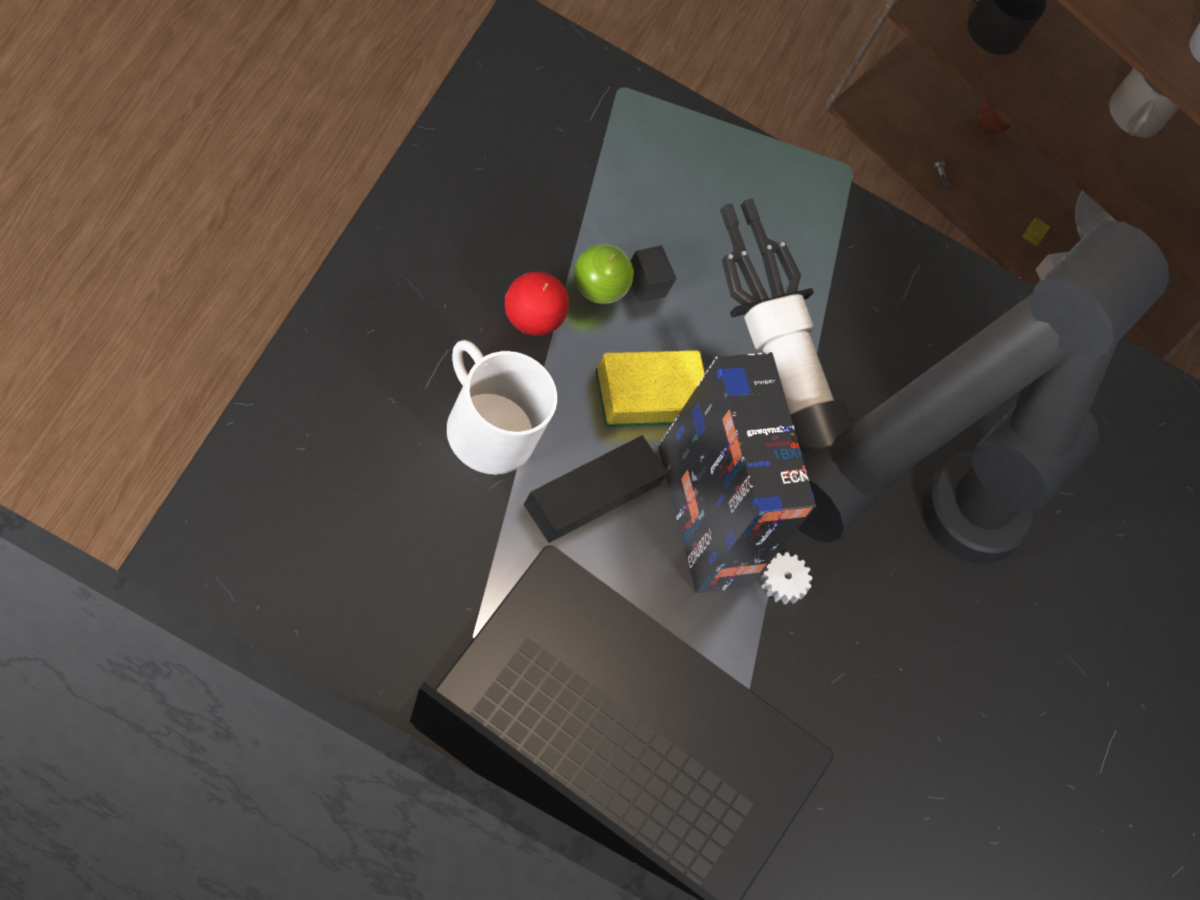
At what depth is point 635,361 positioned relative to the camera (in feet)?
8.092

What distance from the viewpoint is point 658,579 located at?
2.408m

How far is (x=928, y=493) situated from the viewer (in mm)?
2508

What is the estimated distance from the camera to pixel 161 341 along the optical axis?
3420 mm

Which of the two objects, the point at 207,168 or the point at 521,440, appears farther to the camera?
the point at 207,168

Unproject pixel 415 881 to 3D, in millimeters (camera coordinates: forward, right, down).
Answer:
(1782, -133, 311)

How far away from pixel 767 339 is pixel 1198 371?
163.9cm

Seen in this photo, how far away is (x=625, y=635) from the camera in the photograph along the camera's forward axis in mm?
2359

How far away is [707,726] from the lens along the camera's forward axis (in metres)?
2.340

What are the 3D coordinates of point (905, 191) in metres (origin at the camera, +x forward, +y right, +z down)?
(3.872, 0.478, -0.404)

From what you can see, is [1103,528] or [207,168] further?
[207,168]

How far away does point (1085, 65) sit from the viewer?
3724 millimetres

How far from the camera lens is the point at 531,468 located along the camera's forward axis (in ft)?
7.953

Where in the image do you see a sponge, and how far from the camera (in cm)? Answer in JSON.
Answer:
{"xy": [646, 386], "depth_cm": 245.7}

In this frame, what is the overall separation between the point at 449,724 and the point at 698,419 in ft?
1.377

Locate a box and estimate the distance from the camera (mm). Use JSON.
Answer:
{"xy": [735, 472], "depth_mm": 2287}

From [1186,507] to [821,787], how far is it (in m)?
0.545

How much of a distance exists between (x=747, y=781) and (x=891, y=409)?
37.5cm

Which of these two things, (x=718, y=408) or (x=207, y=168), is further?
(x=207, y=168)
